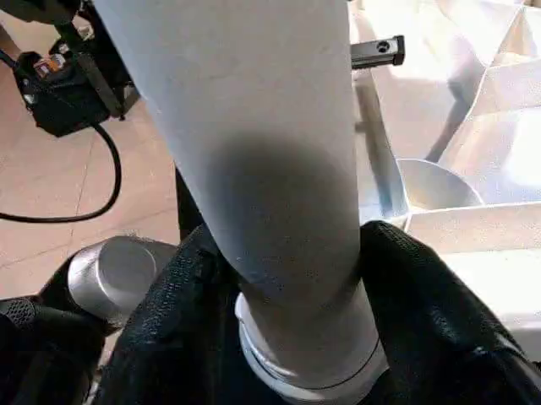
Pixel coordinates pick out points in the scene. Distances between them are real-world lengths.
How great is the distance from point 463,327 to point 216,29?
0.222ft

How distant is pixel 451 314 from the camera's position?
65mm

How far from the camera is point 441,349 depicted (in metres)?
0.06

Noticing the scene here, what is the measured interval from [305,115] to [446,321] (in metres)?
0.05

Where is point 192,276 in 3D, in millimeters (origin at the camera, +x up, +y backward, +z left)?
(-16, -75, 18)

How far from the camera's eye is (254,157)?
0.199 ft

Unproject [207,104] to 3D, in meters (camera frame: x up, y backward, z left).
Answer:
(0.017, -0.055, 0.011)

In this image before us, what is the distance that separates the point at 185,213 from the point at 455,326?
219 millimetres

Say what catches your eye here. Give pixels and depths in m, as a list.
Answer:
- leg (279,168): 0.062 m

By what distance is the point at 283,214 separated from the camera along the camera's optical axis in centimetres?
6.9

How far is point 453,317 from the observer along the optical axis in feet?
0.21

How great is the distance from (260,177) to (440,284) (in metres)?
0.05

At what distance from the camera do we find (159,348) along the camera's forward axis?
6.1 cm

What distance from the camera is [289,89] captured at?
0.06m

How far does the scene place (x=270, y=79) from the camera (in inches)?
2.08
